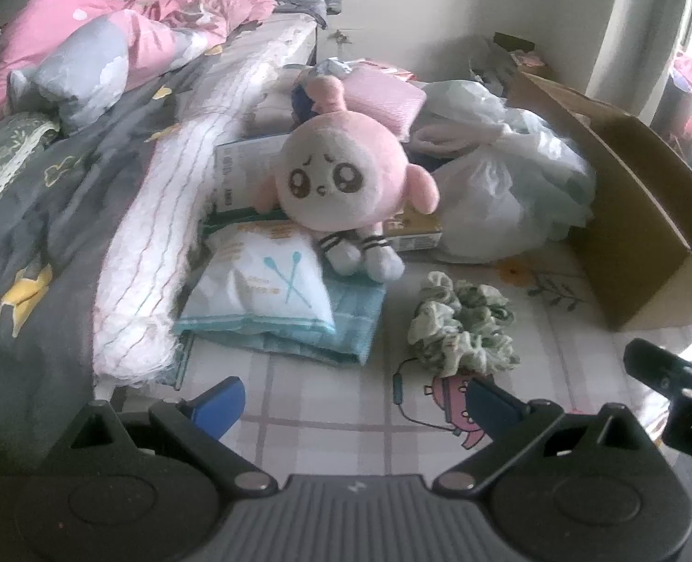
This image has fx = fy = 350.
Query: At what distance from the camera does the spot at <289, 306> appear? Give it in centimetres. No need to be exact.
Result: 21
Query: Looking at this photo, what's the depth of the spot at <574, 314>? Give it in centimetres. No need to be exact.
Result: 28
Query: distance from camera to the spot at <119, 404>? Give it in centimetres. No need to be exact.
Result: 20
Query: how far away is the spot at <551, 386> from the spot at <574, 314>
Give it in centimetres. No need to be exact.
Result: 9
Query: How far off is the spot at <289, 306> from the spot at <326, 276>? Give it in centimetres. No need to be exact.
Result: 7
